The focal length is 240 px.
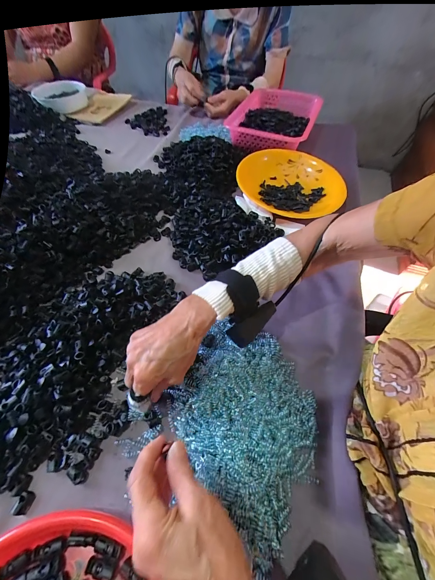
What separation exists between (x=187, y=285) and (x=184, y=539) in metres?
0.322

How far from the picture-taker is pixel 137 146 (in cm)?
71.4

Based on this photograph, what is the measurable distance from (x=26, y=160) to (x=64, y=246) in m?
0.256

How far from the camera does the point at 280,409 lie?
305mm

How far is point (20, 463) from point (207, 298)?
284 mm

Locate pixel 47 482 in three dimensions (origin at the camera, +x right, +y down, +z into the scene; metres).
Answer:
(-0.195, 0.221, 0.279)

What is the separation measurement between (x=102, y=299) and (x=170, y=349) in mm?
185

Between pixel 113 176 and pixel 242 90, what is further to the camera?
pixel 242 90

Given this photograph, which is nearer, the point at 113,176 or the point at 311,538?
the point at 311,538

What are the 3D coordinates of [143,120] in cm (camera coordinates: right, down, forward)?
(-23.5, -54.1, 77.8)

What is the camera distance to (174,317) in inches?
11.05

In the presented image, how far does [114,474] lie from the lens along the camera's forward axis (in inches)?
11.14

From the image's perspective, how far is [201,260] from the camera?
1.480ft

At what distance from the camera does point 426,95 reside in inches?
66.34

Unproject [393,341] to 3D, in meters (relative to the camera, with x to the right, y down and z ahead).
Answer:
(0.172, 0.050, 0.239)

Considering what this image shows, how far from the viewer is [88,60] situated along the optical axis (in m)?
1.002

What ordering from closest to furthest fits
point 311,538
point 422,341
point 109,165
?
1. point 422,341
2. point 311,538
3. point 109,165

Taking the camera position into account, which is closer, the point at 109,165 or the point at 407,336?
the point at 407,336

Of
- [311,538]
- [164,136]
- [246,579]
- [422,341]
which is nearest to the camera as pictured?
[246,579]

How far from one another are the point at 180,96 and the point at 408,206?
851 mm

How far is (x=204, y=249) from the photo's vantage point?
46.1 centimetres

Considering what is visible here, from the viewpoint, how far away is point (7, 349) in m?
0.354

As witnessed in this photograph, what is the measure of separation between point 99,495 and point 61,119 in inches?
38.78
